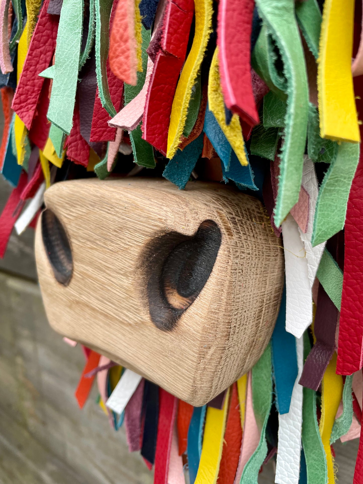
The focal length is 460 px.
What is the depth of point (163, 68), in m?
0.167
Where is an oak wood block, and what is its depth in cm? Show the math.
Location: (161, 278)
Endpoints: (39, 220), (271, 329)
Size in the image = sqrt((271 - 39)**2 + (329 - 220)**2) = 256 px
Physical size ~ 11.1 cm
Distance = focal length * physical size / size in the image = 460 * 11.1 / 256 = 19.9 cm
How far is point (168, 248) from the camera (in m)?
0.199
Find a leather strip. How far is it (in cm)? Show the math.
Location: (283, 359)
Endpoints: (283, 288), (284, 413)
Size in the image = sqrt((284 - 283)**2 + (413 - 288)**2) = 125 px
Physical size ~ 6.0 cm
Distance = focal length * physical size / size in the image = 460 * 6.0 / 125 = 22.1 cm
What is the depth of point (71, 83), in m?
0.193
